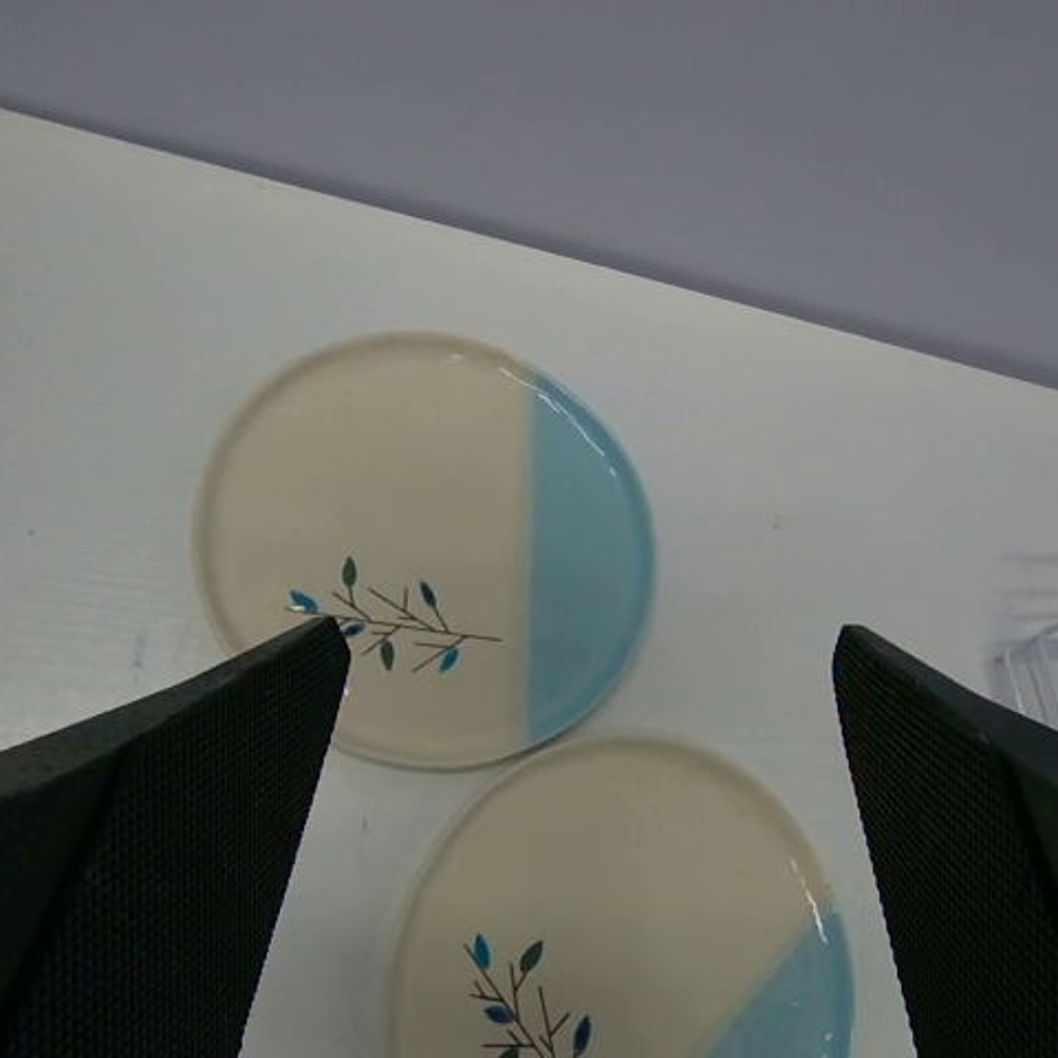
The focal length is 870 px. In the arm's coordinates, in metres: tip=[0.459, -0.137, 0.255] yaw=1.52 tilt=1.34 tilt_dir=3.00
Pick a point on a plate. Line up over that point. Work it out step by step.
Plate: at (413, 490)
Going straight down, the gripper lands at: (388, 809)
Error right in the picture ≈ -0.008 m (measured parallel to the ground, though from here the point appears right of the landing spot)
Error up in the picture ≈ 0.142 m
Picture right, in the arm's axes = (cos(yaw), sin(yaw)) = (cos(1.52), sin(1.52)) = (0.051, 0.999)
Picture up, in the arm's axes = (-sin(yaw), cos(yaw)) = (-0.999, 0.051)
Move = error right × picture right + error up × picture up = -0.008 × (0.051, 0.999) + 0.142 × (-0.999, 0.051) = (-0.142, -0.001) m
Target = tip + move = (0.459, -0.137) + (-0.142, -0.001) = (0.317, -0.138) m
Length of the move = √((-0.142)² + (-0.001)²) = 0.142 m
Lined up before moving (within 0.02 m)? 0.142 ≥ 0.02, so no
